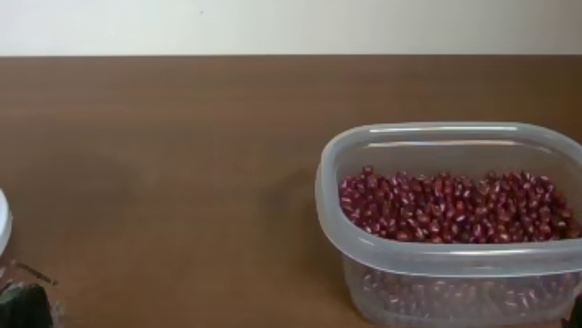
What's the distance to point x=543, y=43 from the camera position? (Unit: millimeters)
609
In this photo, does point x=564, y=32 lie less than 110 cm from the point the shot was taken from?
Yes.
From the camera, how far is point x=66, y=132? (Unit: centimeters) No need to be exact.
48
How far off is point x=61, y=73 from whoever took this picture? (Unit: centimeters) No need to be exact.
58
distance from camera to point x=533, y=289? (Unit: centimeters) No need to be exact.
27
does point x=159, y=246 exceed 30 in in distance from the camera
No.
